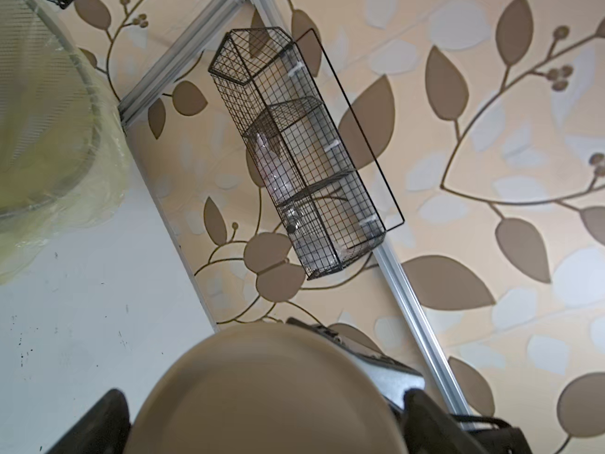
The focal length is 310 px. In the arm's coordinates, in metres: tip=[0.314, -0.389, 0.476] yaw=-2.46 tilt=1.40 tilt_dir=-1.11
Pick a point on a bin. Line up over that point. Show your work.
Bin: pixel (84, 109)
Going straight down, the gripper lands at: (266, 405)
Offset right in the image ≈ -0.092 m
Offset up in the image ≈ 0.268 m
Image right, in the arm's axes = (cos(yaw), sin(yaw)) = (cos(-2.46), sin(-2.46)) = (-0.777, -0.630)
Image up, in the arm's axes = (-sin(yaw), cos(yaw)) = (0.630, -0.777)
Move = offset right × image right + offset up × image up = -0.092 × (-0.777, -0.630) + 0.268 × (0.630, -0.777) = (0.240, -0.150) m
Target = tip + move = (0.314, -0.389) + (0.240, -0.150) = (0.554, -0.539) m
Distance to move = √(0.240² + (-0.150)²) = 0.283 m
Lined up to begin with (within 0.02 m)? 0.283 ≥ 0.02, so no
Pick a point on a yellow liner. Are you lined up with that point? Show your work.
Yellow liner: pixel (91, 221)
Going straight down, the gripper lands at: (266, 405)
Offset right in the image ≈ -0.030 m
Offset up in the image ≈ 0.187 m
Image right, in the arm's axes = (cos(yaw), sin(yaw)) = (cos(-2.46), sin(-2.46)) = (-0.777, -0.630)
Image up, in the arm's axes = (-sin(yaw), cos(yaw)) = (0.630, -0.777)
Move = offset right × image right + offset up × image up = -0.030 × (-0.777, -0.630) + 0.187 × (0.630, -0.777) = (0.141, -0.126) m
Target = tip + move = (0.314, -0.389) + (0.141, -0.126) = (0.455, -0.515) m
Distance to move = √(0.141² + (-0.126)²) = 0.189 m
Lined up (within 0.02 m)? 0.189 ≥ 0.02, so no
